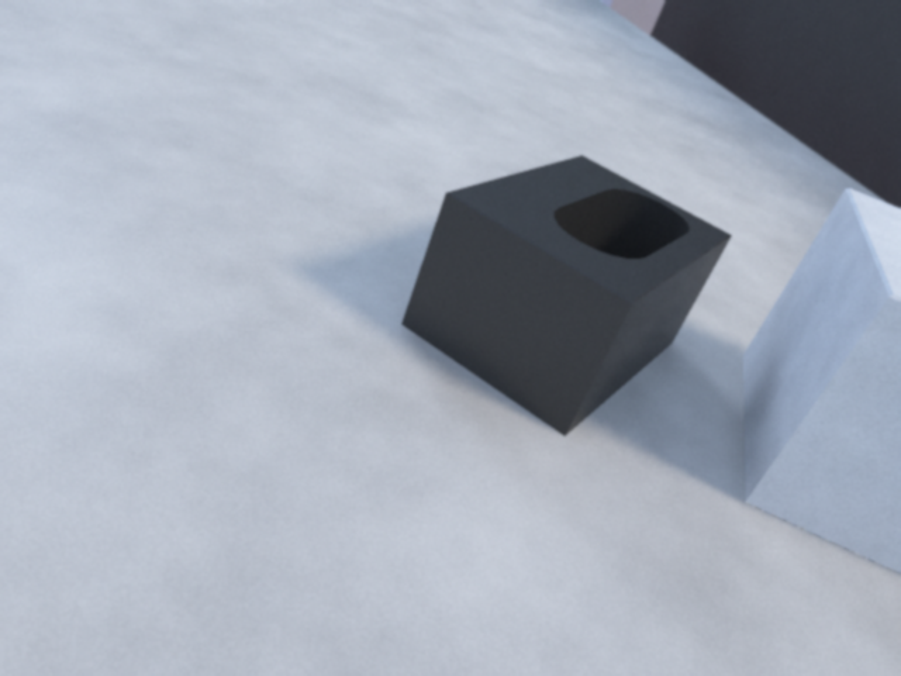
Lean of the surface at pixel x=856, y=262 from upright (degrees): 0
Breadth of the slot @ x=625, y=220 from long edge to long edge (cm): 3.1
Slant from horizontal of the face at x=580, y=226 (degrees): 90
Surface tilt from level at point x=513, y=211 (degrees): 0
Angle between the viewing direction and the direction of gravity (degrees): 59
